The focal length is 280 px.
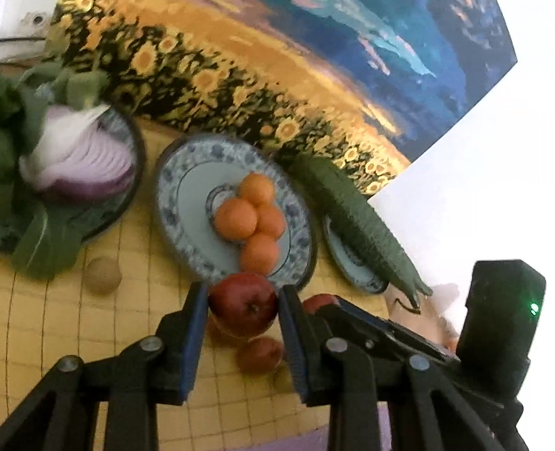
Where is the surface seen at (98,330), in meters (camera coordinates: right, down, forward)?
(-0.109, 0.067, 0.138)

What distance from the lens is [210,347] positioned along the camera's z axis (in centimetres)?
18.5

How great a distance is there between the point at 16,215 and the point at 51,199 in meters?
0.028

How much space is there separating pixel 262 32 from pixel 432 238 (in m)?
0.445

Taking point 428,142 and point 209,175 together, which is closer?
point 209,175

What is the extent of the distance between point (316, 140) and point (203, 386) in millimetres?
289

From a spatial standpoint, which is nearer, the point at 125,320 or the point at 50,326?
the point at 50,326

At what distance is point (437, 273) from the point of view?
49.1 centimetres

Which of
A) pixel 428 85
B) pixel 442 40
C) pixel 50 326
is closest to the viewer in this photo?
pixel 50 326

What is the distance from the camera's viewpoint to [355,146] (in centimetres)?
35.1

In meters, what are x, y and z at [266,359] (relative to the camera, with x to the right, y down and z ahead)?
(-0.005, 0.095, 0.182)

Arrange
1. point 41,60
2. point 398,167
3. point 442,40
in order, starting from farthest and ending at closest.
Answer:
point 398,167, point 442,40, point 41,60

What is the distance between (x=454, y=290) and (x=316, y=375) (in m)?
0.560

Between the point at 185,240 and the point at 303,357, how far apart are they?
150 millimetres

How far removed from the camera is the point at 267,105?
27.4 centimetres

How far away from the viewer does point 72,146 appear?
0.124 m

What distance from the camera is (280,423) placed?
187 mm

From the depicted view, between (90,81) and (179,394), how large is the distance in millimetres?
220

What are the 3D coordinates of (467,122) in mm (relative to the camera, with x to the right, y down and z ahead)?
(309, -157, 346)

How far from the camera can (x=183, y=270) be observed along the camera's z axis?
20.0 cm

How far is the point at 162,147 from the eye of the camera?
0.793 feet

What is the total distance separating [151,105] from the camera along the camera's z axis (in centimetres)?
23.8

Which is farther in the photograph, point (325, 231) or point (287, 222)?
point (325, 231)
